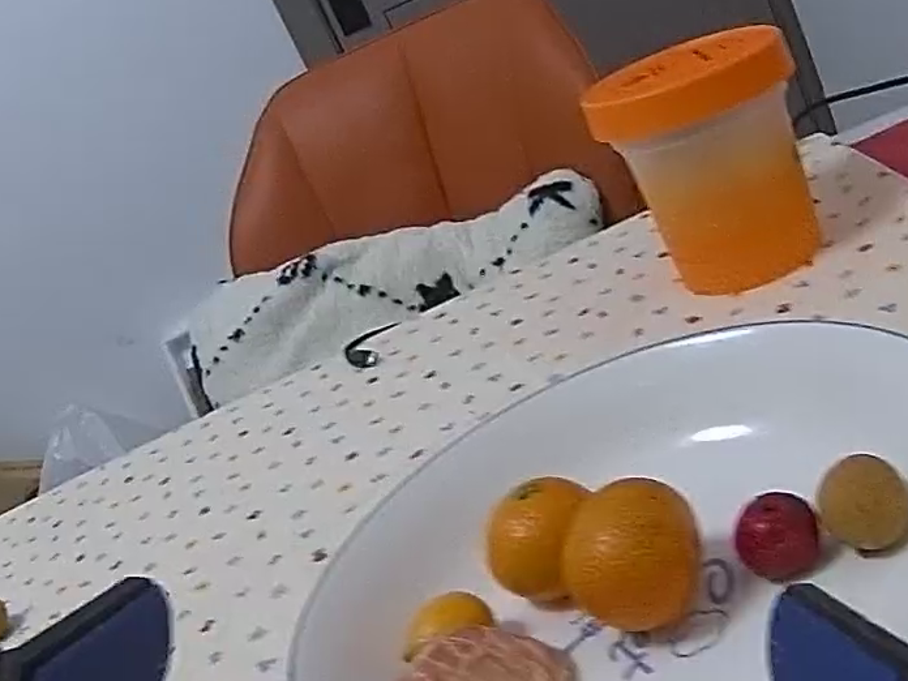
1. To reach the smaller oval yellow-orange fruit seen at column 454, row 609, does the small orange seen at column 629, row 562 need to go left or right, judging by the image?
left
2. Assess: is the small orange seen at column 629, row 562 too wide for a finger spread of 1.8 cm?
Yep
